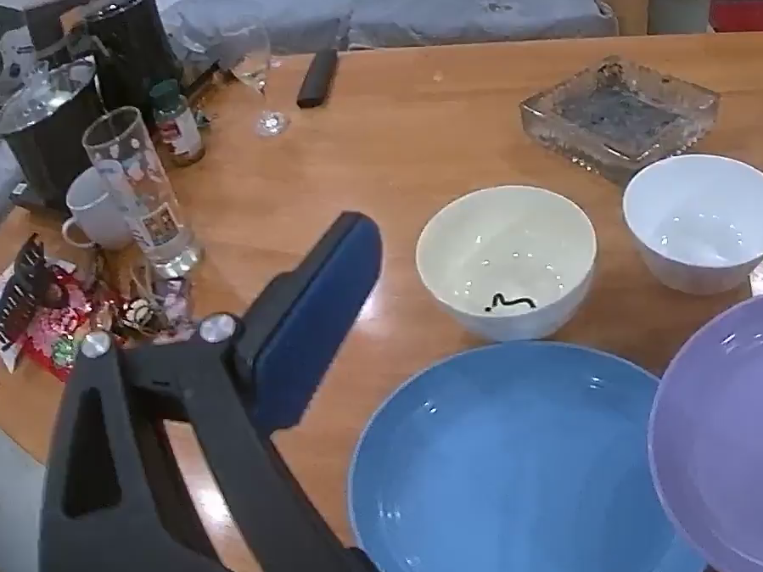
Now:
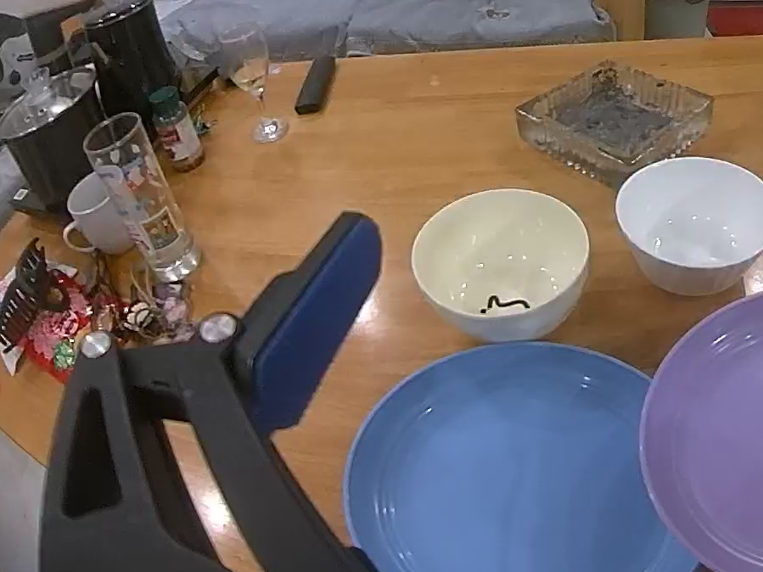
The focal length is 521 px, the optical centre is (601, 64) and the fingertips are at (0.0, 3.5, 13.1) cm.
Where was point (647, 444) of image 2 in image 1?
[655, 446]
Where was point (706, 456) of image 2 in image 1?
[714, 457]
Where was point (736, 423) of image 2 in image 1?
[743, 423]
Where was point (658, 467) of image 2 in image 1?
[667, 468]
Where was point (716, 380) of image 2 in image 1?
[723, 380]
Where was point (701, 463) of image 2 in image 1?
[709, 464]
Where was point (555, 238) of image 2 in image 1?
[561, 235]
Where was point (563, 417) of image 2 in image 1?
[568, 417]
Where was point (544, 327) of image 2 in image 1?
[550, 326]
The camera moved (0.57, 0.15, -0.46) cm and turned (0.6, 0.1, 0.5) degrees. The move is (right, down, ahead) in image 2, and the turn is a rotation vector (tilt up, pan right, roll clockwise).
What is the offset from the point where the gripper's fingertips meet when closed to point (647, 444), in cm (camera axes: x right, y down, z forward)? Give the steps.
Match in image 1: (655, 446)
Lens distortion: too large to triangulate
Depth ≈ 21.3 cm
Right of the camera ≈ 2.3 cm
Down from the camera ≈ 19.4 cm
Offset = (right, down, depth) - fingertips = (2.3, 19.4, 21.3) - (0.0, 3.5, 13.1) = (2.3, 15.9, 8.2) cm
Would closing now pinch that exact spot? no
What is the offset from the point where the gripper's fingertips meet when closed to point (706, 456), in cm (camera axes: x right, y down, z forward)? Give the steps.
Match in image 1: (714, 457)
Lens distortion: too large to triangulate
Depth ≈ 23.0 cm
Right of the camera ≈ 6.0 cm
Down from the camera ≈ 22.3 cm
Offset = (right, down, depth) - fingertips = (6.0, 22.3, 23.0) - (0.0, 3.5, 13.1) = (6.0, 18.8, 9.9) cm
Would closing now pinch that exact spot? no
